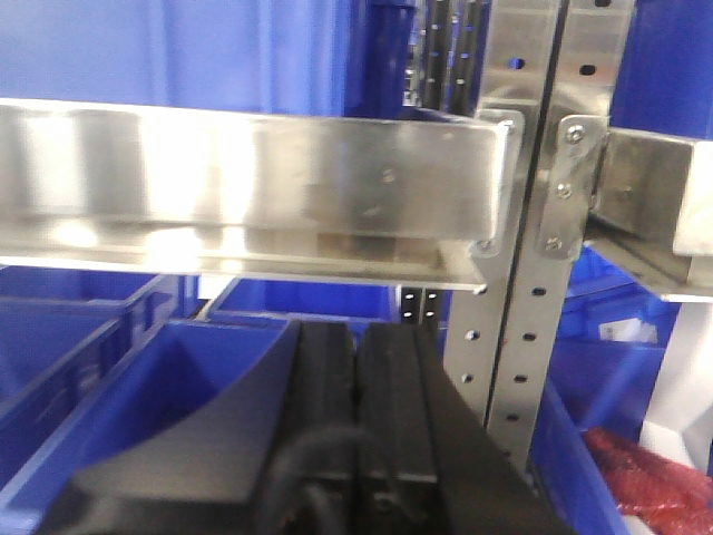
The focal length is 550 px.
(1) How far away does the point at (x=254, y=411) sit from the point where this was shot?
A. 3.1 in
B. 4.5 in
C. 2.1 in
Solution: A
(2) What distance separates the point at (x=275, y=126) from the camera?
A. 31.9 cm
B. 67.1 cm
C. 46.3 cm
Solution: A
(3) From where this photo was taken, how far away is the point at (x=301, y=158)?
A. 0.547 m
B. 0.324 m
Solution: B
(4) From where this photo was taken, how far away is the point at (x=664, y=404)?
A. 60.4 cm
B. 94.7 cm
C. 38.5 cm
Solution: B
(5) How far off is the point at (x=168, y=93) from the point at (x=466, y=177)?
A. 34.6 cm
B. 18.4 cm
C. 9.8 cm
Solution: B
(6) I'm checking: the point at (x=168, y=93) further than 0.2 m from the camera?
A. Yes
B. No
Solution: A
